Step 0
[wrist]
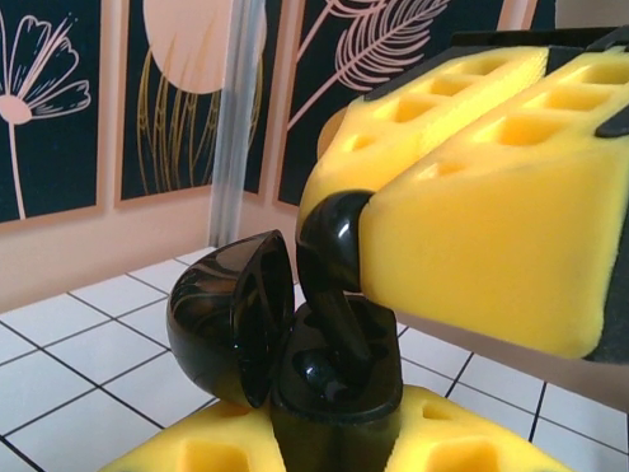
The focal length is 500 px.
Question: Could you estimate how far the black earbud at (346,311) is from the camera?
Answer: 8 cm

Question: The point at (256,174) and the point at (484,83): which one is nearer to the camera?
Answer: The point at (484,83)

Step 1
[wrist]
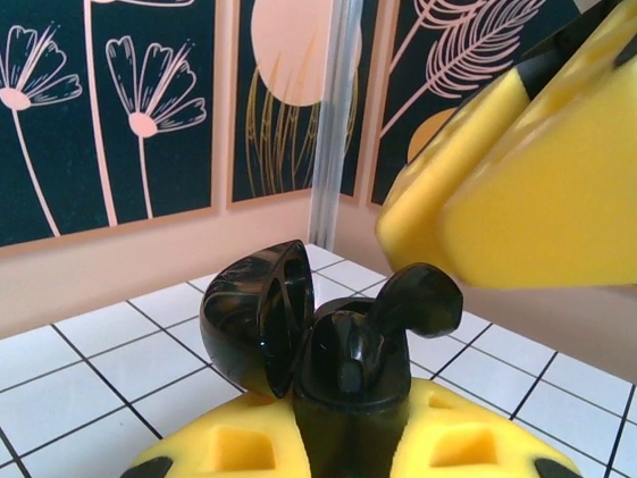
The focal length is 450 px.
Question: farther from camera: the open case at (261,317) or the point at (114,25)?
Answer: The point at (114,25)

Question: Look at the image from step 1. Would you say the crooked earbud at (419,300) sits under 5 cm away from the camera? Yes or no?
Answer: No

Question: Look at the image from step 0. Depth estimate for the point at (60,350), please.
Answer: 57 cm

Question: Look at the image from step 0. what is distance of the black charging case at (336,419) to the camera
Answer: 7 cm

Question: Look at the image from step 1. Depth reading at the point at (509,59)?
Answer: 67 cm

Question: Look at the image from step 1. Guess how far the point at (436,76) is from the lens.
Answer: 75 cm

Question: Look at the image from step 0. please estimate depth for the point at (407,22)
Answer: 74 cm

